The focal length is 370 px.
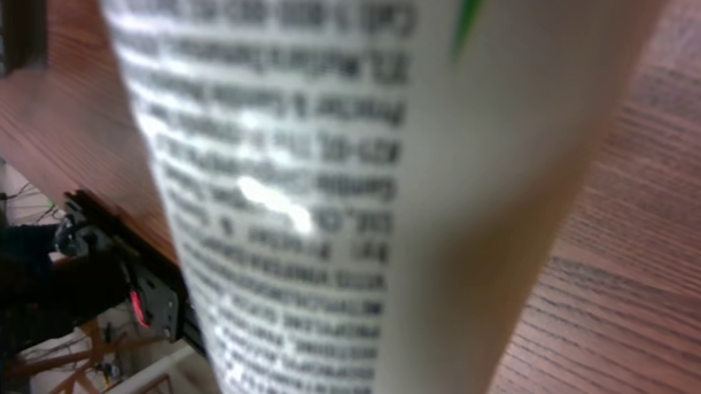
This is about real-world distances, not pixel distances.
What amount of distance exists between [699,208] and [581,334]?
0.084 meters

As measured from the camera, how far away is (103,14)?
1.223 ft

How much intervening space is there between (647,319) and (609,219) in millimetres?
53

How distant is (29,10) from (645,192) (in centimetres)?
59.9

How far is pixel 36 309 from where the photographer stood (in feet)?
1.053

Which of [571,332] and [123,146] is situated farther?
[123,146]

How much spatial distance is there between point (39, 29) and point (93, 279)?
1.018 feet

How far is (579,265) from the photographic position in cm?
19.4

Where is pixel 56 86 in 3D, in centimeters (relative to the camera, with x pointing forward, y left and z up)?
(45.9, 36.8, 13.8)

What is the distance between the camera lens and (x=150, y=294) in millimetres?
384

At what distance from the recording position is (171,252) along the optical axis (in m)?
0.399

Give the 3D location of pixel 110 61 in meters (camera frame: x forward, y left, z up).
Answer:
(0.383, 0.251, 0.142)

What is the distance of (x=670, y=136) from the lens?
16.4 centimetres

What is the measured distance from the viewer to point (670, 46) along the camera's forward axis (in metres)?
0.158

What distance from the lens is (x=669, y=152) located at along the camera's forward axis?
0.165 m

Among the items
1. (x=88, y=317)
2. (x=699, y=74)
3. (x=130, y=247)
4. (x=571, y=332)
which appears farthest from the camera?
(x=130, y=247)

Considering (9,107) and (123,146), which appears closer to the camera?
(123,146)

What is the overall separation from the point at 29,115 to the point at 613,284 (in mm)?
697

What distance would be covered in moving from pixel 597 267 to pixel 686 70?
0.097m

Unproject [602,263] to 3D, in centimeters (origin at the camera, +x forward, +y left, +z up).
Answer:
(18.9, -12.9, -3.4)

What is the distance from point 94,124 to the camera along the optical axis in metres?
0.428

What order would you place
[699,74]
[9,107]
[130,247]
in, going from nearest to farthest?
[699,74] → [130,247] → [9,107]

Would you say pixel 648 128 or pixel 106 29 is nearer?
pixel 648 128
